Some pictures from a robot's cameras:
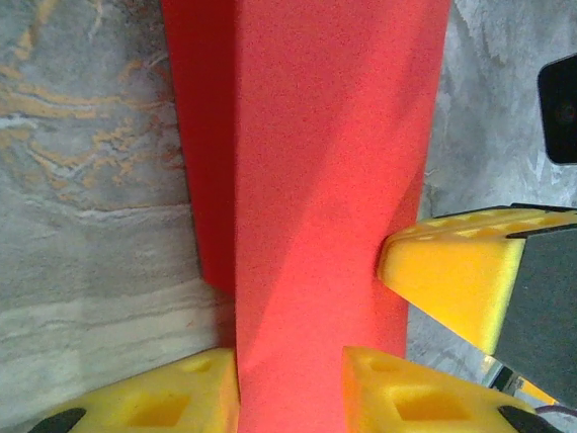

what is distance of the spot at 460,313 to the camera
11.8 centimetres
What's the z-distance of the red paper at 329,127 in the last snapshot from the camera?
9.9 centimetres
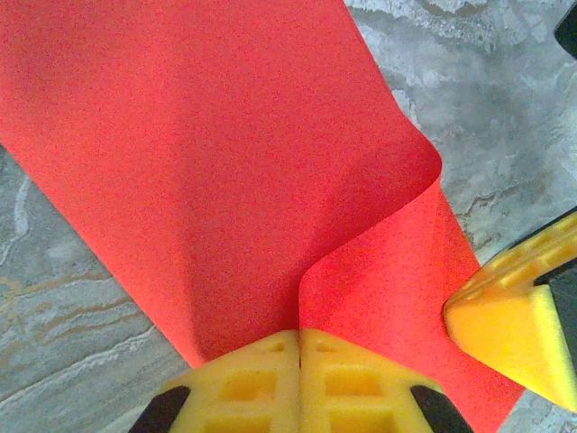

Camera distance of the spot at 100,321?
7.9 centimetres
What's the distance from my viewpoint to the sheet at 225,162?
9.2 centimetres
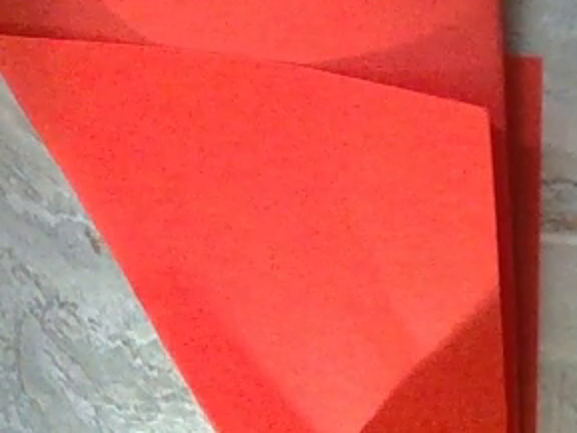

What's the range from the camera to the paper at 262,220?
9.2 centimetres
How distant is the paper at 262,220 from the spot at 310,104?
1.7 centimetres
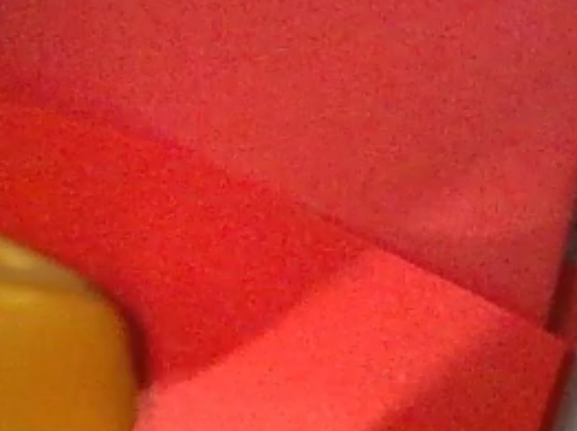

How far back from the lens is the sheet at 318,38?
6.8 centimetres
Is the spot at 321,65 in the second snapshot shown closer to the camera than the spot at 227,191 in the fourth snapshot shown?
no
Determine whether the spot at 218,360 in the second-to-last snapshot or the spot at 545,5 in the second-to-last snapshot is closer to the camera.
the spot at 545,5 in the second-to-last snapshot
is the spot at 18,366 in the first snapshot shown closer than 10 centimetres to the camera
yes
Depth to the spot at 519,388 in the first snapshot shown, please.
45.6 centimetres
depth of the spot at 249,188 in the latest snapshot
7.4 centimetres
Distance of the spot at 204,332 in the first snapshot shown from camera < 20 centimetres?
yes
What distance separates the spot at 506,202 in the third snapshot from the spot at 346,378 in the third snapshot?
3.0 centimetres
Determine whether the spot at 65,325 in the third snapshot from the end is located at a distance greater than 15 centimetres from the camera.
no
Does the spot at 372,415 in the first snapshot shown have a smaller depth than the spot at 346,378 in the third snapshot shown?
yes
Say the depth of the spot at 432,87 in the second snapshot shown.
12.5 centimetres
